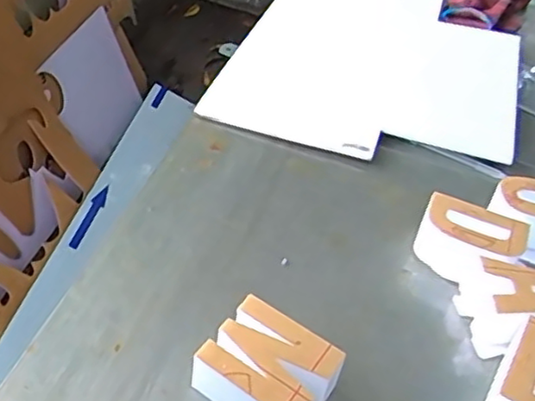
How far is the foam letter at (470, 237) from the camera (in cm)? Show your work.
Edges: (419, 225), (517, 262)
Actual span ~ 9.3 cm
Span in the image = sqrt((517 - 419)**2 + (262 - 225)**2) = 105 px
Focal length ~ 640 px
Depth = focal length * actual span / span in the image = 640 * 9.3 / 105 = 56.7 cm
